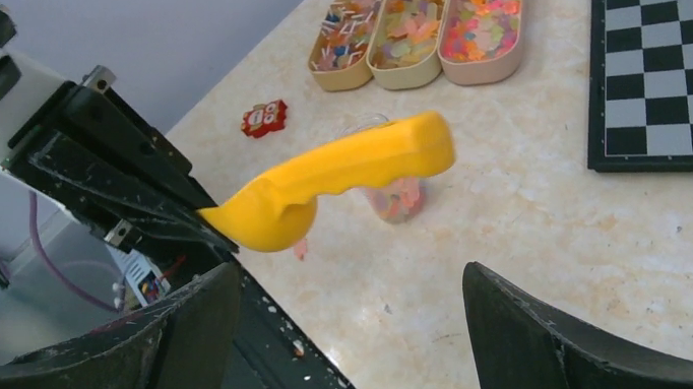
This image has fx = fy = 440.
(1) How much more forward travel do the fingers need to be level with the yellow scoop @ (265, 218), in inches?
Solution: 2.8 in
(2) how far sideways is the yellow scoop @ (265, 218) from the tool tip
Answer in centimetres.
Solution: 4.9 cm left
